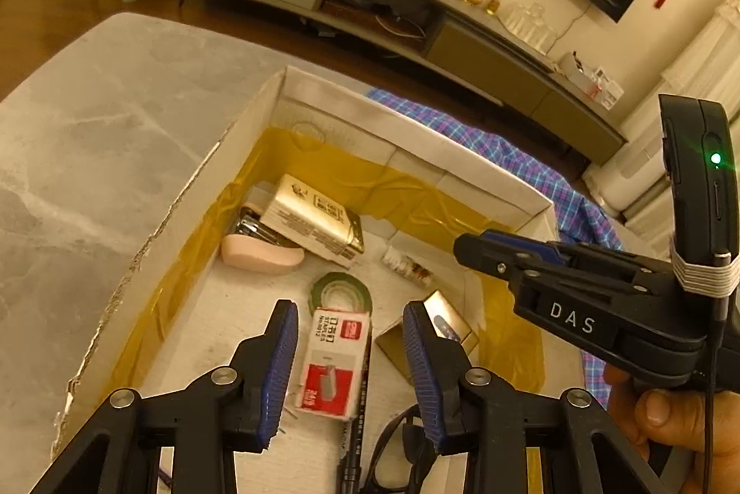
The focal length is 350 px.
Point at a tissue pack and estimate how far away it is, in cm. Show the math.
Location: (315, 221)
Opposite edges: (271, 196), (364, 250)
Size in pixels = sqrt((364 - 271)^2 + (250 - 196)^2) = 108 px
Real size ≈ 7.4 cm
Depth = focal length * real size / size in pixels = 350 * 7.4 / 108 = 24.0 cm
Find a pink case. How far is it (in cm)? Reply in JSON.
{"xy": [260, 256], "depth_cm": 23.4}
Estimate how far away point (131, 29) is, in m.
0.369
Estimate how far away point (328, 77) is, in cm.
44.1
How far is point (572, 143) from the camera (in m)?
1.453
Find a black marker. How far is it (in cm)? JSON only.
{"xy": [355, 456], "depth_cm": 18.3}
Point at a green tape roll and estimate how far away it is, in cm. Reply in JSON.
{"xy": [340, 292], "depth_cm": 25.8}
